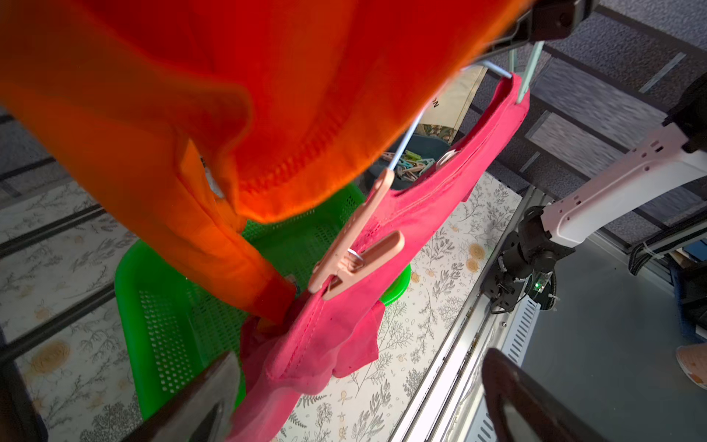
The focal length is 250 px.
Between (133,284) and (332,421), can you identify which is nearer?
(133,284)

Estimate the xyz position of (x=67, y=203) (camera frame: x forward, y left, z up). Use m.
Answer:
(0.455, 0.532, 0.027)

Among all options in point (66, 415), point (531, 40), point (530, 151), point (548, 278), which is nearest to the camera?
point (531, 40)

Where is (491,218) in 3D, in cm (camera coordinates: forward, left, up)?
(63.7, -34.4, 0.1)

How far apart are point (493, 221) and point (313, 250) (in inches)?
18.12

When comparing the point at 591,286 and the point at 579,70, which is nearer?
the point at 579,70

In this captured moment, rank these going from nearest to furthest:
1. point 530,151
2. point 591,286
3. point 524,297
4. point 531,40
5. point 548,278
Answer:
point 531,40, point 548,278, point 524,297, point 591,286, point 530,151

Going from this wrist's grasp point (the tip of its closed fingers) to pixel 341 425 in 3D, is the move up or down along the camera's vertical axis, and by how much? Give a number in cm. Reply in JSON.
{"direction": "down", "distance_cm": 23.1}

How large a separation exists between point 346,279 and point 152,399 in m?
0.291

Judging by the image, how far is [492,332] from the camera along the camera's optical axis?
18.90 inches

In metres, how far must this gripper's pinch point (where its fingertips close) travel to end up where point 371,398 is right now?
0.359

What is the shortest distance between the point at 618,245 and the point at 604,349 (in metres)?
0.300

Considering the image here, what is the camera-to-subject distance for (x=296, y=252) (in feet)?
1.581

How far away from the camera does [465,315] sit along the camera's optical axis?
489 millimetres

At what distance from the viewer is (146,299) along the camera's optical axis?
33.4 cm

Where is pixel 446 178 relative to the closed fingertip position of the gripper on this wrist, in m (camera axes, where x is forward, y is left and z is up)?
(0.117, -0.076, 0.083)

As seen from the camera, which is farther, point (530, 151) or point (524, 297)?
point (530, 151)

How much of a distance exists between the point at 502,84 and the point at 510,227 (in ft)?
1.607

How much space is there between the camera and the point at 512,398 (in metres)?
0.077

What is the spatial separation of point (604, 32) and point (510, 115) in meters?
0.501

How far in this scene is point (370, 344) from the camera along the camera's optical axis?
0.364 metres

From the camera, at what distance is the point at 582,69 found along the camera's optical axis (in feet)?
1.792

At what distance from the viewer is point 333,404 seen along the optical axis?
373 mm

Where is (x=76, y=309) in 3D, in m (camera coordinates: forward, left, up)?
(0.356, 0.404, -0.121)

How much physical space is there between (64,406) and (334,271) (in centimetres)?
45.2

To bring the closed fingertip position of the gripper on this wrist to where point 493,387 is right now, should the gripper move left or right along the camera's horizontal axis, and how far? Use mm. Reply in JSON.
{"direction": "right", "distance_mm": 48}

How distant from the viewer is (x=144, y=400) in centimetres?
26.4
